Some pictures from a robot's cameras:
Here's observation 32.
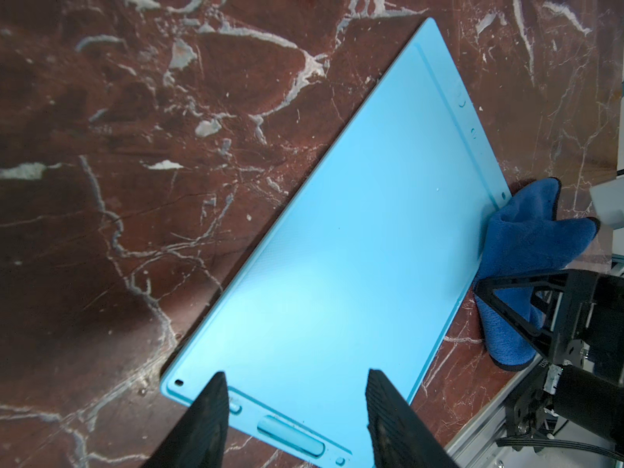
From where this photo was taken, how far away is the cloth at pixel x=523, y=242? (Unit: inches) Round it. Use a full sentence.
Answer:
The image puts the cloth at pixel x=523, y=242 at a depth of 10 in.
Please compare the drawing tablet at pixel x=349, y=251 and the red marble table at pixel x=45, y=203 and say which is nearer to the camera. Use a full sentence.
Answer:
In the depth comparison of the drawing tablet at pixel x=349, y=251 and the red marble table at pixel x=45, y=203, the closer one is the red marble table.
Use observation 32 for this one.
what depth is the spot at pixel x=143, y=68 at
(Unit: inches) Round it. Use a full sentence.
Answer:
The z-distance from the camera to the spot at pixel x=143, y=68 is 5 in.
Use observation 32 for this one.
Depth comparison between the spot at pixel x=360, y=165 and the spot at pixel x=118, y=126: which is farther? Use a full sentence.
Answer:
Between the spot at pixel x=360, y=165 and the spot at pixel x=118, y=126, the object deeper in the scene is the spot at pixel x=360, y=165.
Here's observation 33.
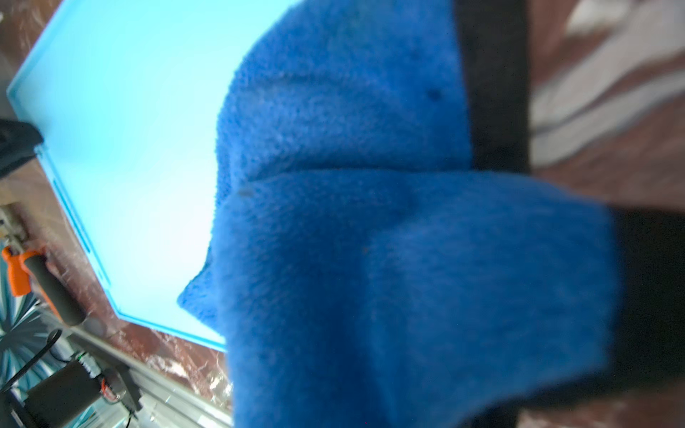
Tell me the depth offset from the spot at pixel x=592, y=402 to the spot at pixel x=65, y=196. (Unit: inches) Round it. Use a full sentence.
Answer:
Compared with the spot at pixel x=592, y=402, the spot at pixel x=65, y=196 is farther from the lens by 5 in.
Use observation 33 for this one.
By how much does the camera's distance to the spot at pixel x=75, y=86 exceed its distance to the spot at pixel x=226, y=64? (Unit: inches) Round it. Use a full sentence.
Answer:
Subtracting the depth of the spot at pixel x=226, y=64 from that of the spot at pixel x=75, y=86 gives 2 in.
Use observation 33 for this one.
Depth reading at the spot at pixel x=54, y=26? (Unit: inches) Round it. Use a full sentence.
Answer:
From the lens, the spot at pixel x=54, y=26 is about 5 in away.
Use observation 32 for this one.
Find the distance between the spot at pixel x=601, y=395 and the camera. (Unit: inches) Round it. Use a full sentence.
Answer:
By my estimate, the spot at pixel x=601, y=395 is 13 in from the camera.
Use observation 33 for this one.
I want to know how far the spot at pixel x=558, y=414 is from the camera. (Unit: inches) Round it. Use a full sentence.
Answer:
Measured from the camera, the spot at pixel x=558, y=414 is 3 in away.
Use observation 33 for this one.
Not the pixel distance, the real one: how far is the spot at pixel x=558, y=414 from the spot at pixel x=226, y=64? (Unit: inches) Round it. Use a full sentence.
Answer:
The spot at pixel x=558, y=414 and the spot at pixel x=226, y=64 sit about 6 in from each other.
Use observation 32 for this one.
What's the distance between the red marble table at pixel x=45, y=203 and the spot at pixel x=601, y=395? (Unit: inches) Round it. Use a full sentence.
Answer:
The distance from the red marble table at pixel x=45, y=203 to the spot at pixel x=601, y=395 is 21 in.
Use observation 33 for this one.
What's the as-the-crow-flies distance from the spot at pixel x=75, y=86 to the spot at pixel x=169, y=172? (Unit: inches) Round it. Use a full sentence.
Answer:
The estimated distance from the spot at pixel x=169, y=172 to the spot at pixel x=75, y=86 is 3 in.
